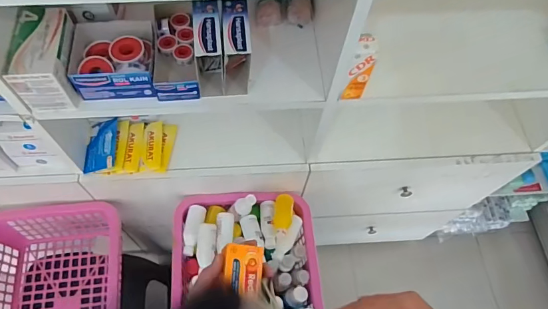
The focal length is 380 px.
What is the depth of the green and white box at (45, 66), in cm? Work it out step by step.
Opposite edges: (36, 6), (36, 113)
Real size ~ 16.6 cm
Size in the image = 113 - 6 = 107 px
Depth = focal length * real size / size in the image = 380 * 16.6 / 107 = 59.0 cm
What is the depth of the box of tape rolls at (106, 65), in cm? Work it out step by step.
Opposite edges: (68, 61), (153, 61)
Real size ~ 13.6 cm
Size in the image = 153 - 68 = 85 px
Depth = focal length * real size / size in the image = 380 * 13.6 / 85 = 60.8 cm
